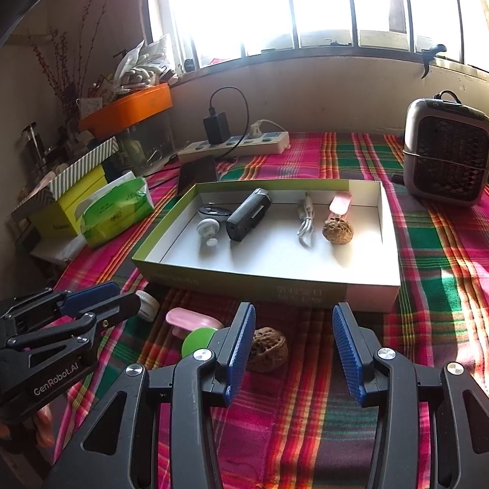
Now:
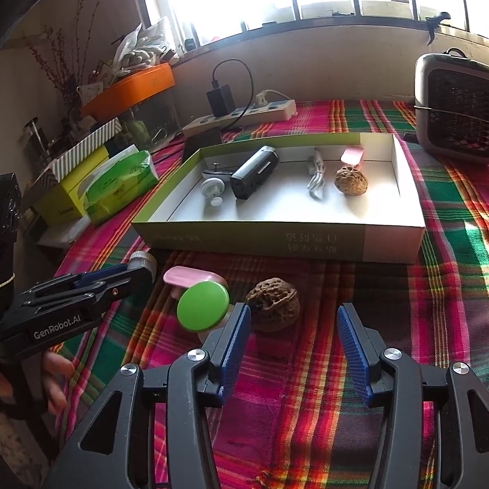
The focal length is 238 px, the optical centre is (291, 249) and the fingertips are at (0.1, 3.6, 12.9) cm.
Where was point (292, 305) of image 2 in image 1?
[281, 351]
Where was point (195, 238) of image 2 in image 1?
[193, 281]
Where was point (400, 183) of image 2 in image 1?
[383, 232]
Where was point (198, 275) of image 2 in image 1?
[198, 319]
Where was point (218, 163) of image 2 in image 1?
[213, 201]
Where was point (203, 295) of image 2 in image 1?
[203, 339]
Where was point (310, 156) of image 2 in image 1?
[300, 200]
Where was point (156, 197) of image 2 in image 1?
[154, 234]
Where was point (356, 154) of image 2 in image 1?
[344, 202]
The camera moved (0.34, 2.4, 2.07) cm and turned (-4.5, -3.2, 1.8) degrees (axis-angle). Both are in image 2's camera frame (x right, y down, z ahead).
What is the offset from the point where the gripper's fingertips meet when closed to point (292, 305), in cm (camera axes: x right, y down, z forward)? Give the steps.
Match in image 1: (281, 351)
Lens distortion: too large to triangulate
Depth by eye ~ 12.8 cm
Right of the camera = (x - centre x) * depth / focal length = (292 - 291) * 12.8 / 238 = 0.1 cm
Down from the camera = (y - centre y) * depth / focal length = (305 - 249) * 12.8 / 238 = 3.0 cm
From the fingertips = (right, down, depth) - fingertips = (0.1, 3.0, 12.8) - (0.1, 3.6, 12.9) = (0.0, -0.6, -0.1) cm
Would closing now pinch that exact spot? yes
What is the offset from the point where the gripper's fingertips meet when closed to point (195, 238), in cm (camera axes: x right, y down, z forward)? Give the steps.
Match in image 1: (193, 281)
Lens distortion: too large to triangulate
Depth by eye ~ 17.9 cm
Right of the camera ~ -7.7 cm
Down from the camera ~ -0.9 cm
From the fingertips = (right, down, depth) - fingertips = (-7.7, -0.9, 17.9) - (0.1, 3.6, 12.9) = (-7.8, -4.5, 5.0) cm
Would closing now pinch that exact spot? no
